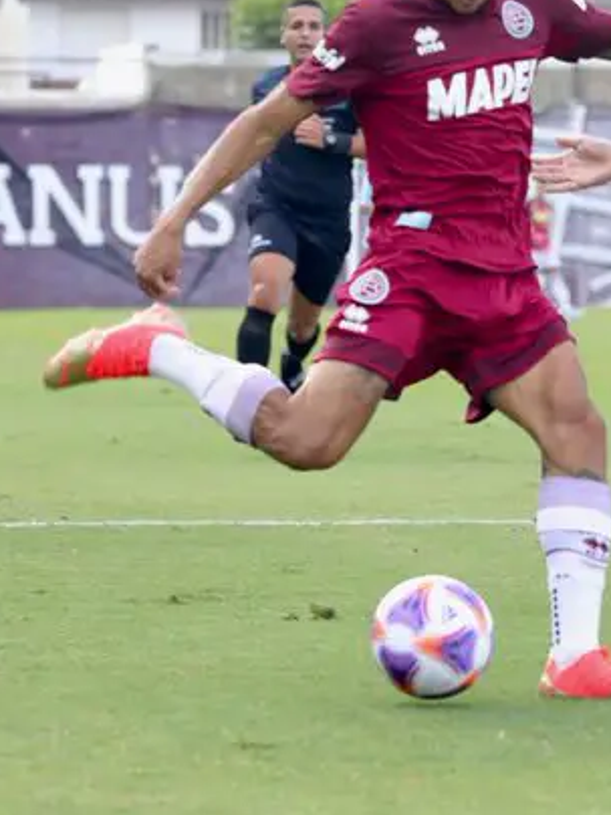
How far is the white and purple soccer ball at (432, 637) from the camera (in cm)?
729.7
